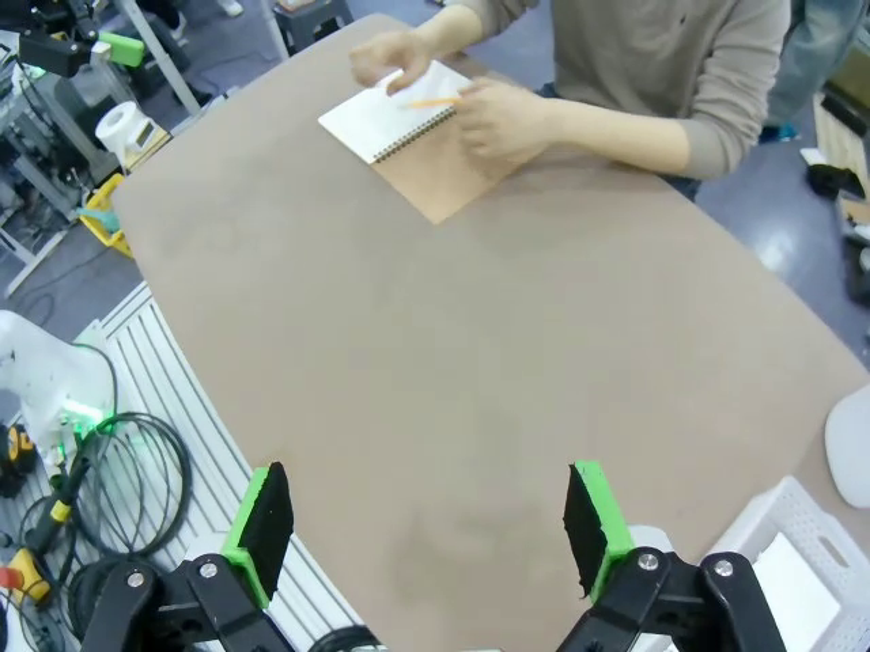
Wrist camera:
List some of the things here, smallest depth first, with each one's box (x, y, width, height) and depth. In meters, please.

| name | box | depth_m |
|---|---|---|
| white paper | [753, 532, 87, 120] | 0.350 |
| white rounded object | [825, 386, 45, 122] | 0.375 |
| spiral notebook | [319, 62, 213, 162] | 0.628 |
| white paper | [318, 61, 152, 103] | 0.659 |
| white tape roll | [95, 101, 57, 63] | 1.486 |
| white paper | [799, 148, 29, 18] | 1.601 |
| yellow plastic stool | [79, 174, 54, 84] | 1.683 |

